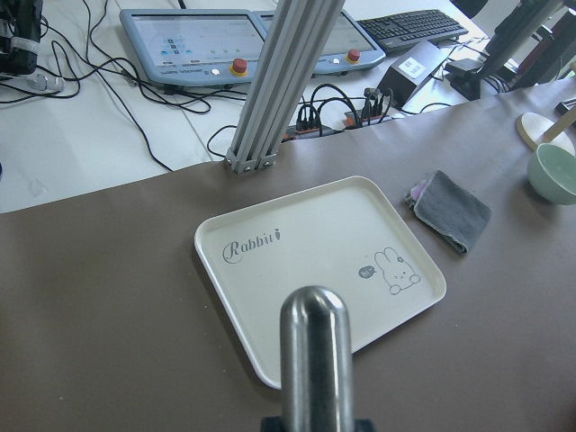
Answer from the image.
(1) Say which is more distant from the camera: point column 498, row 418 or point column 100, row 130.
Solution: point column 100, row 130
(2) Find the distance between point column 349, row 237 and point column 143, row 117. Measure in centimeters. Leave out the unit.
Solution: 42.5
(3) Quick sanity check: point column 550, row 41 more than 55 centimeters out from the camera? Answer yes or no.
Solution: yes
